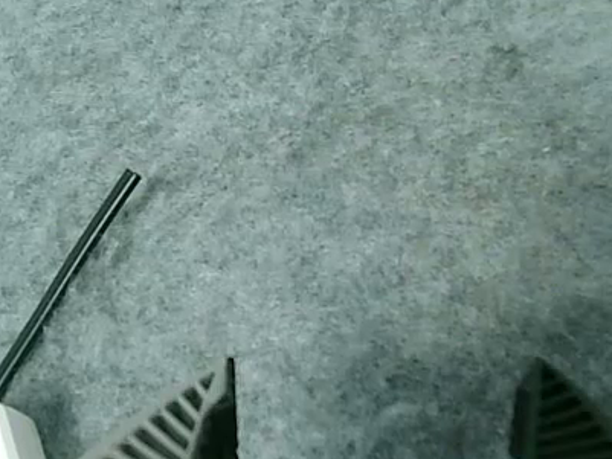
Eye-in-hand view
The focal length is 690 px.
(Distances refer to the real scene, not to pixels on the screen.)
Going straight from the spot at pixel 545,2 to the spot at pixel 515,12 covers 9 mm.
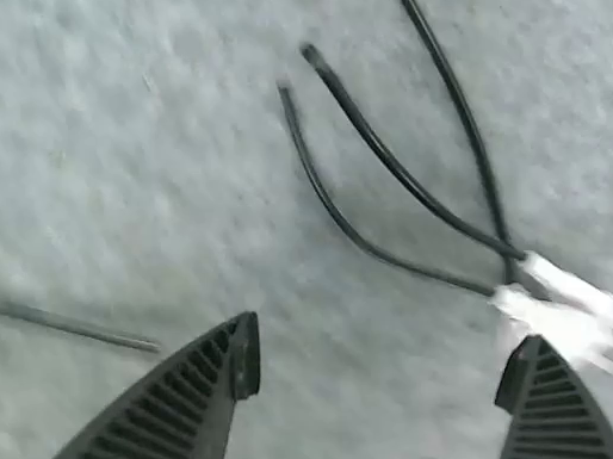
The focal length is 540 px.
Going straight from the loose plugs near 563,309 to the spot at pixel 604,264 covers 31 mm.
